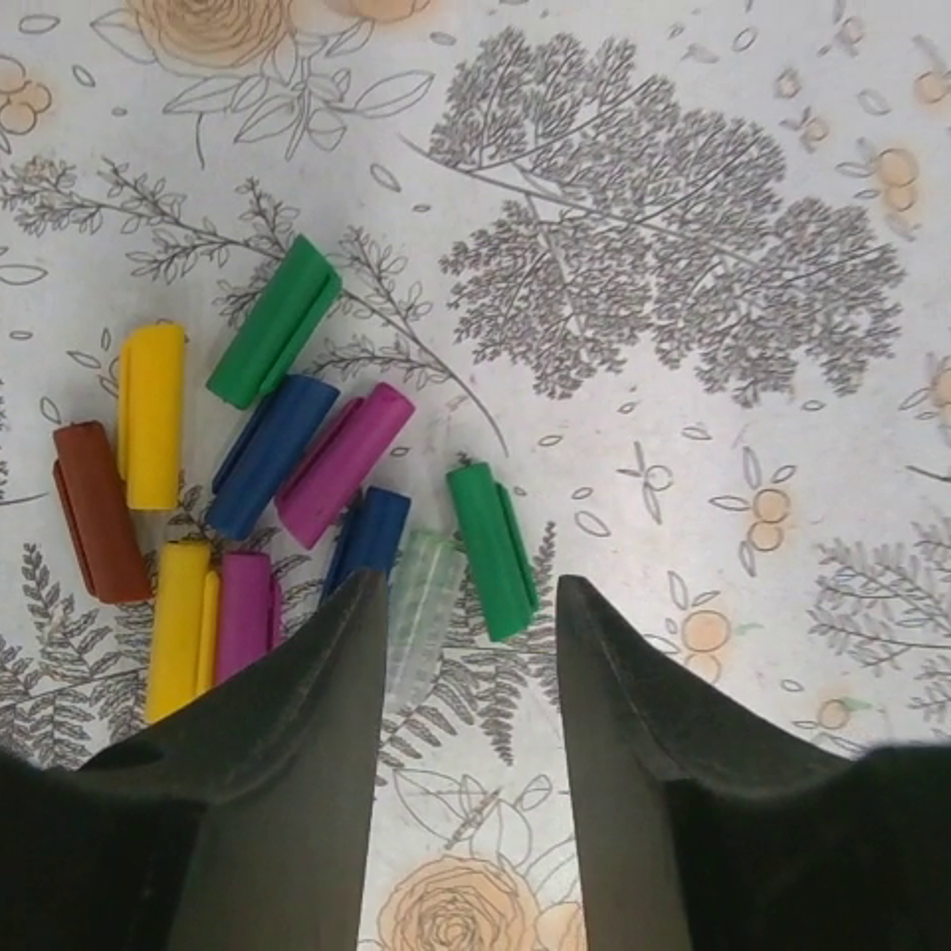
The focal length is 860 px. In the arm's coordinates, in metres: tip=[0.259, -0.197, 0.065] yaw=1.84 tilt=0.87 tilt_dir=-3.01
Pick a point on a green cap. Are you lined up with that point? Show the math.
Green cap: pixel (302, 292)
Going straight down, the gripper lands at: (442, 557)
Offset right in the image ~ -0.033 m
Offset up in the image ~ 0.061 m
Image right, in the arm's axes = (cos(yaw), sin(yaw)) = (cos(1.84), sin(1.84)) = (-0.266, 0.964)
Image up, in the arm's axes = (-sin(yaw), cos(yaw)) = (-0.964, -0.266)
Move = offset right * image right + offset up * image up = -0.033 * (-0.266, 0.964) + 0.061 * (-0.964, -0.266) = (-0.050, -0.048) m
New position = tip + move = (0.259, -0.197) + (-0.050, -0.048) = (0.209, -0.245) m
Distance to move = sqrt((-0.050)**2 + (-0.048)**2) = 0.069 m
Lined up (within 0.02 m)? 0.069 >= 0.02, so no
